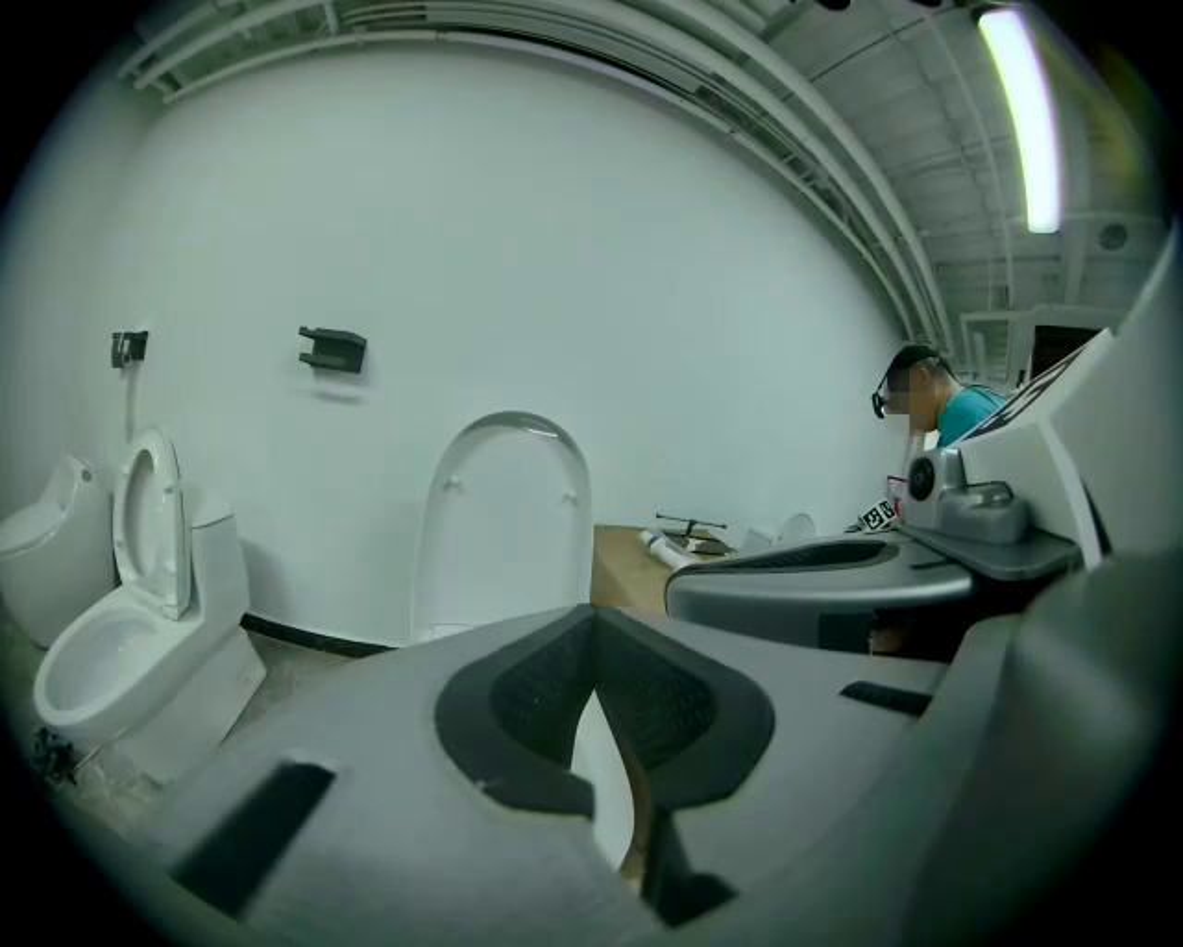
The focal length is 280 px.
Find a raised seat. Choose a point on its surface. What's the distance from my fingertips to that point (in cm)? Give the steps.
Where the fingertips would meet: pixel (610, 597), depth ≈ 11.0 cm
Raised seat: pixel (503, 528), depth ≈ 59.1 cm
Forward = object depth - fingertip depth = 59.1 - 11.0 = 48.1 cm
Right of the fingertips ≈ -20.1 cm
Down from the fingertips ≈ 7.6 cm
Straight-line distance = sqrt(forward^2 + right^2 + down^2) = sqrt(48.1^2 + (-20.1)^2 + 7.6^2) = 52.7 cm
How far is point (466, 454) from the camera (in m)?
0.559
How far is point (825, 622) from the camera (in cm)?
5.5
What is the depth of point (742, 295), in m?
0.993
